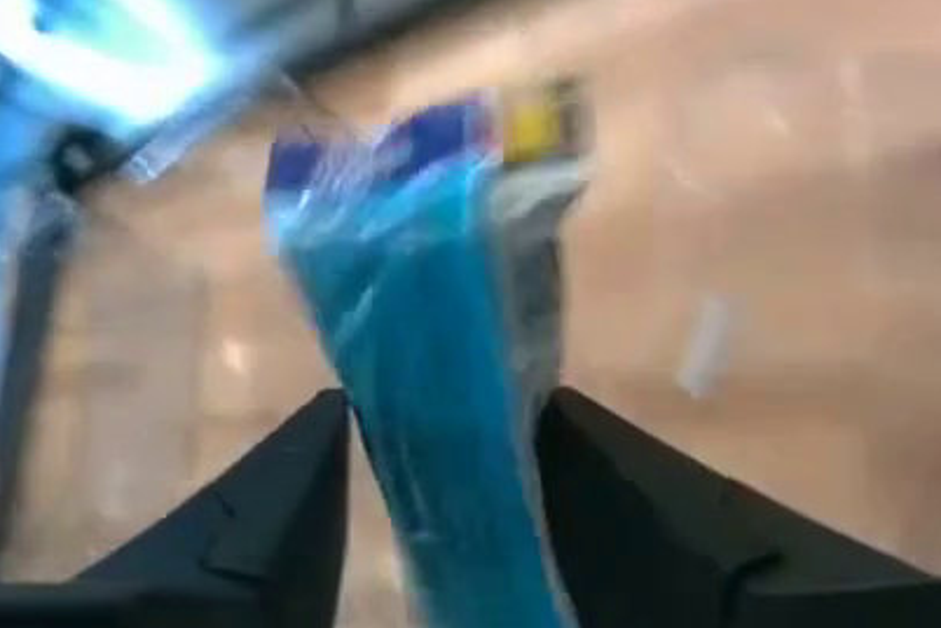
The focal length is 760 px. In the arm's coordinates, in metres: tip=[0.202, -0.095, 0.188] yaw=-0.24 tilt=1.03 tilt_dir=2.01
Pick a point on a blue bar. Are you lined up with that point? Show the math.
Blue bar: pixel (427, 385)
Going straight down, the gripper lands at: (461, 432)
Error right in the image ≈ 0.009 m (measured in the arm's xy plane; from this camera angle, the point appears left of the landing spot)
Error up in the image ≈ 0.002 m
Image right, in the arm's axes = (cos(yaw), sin(yaw)) = (cos(-0.24), sin(-0.24)) = (0.971, -0.238)
Image up, in the arm's axes = (-sin(yaw), cos(yaw)) = (0.238, 0.971)
Move = error right × image right + error up × image up = 0.009 × (0.971, -0.238) + 0.002 × (0.238, 0.971) = (0.009, 0.000) m
Goal = tip + move = (0.202, -0.095) + (0.009, 0.000) = (0.211, -0.095) m
Distance to move = √(0.009² + 0.000²) = 0.009 m
Lined up (within 0.02 m)? 0.009 < 0.02, so yes
